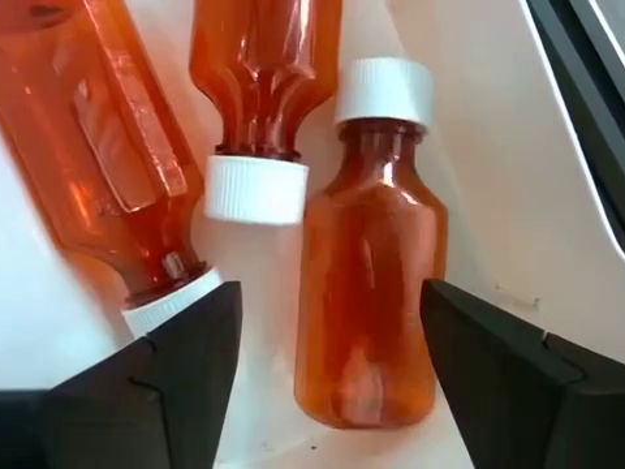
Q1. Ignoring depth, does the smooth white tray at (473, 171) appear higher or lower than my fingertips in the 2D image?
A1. higher

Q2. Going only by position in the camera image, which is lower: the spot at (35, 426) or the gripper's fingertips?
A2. the spot at (35, 426)

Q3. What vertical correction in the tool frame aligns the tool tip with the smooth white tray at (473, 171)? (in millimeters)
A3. up by 27 millimeters

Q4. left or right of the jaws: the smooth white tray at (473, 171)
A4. right

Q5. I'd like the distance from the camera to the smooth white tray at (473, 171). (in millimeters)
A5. ~136 millimeters

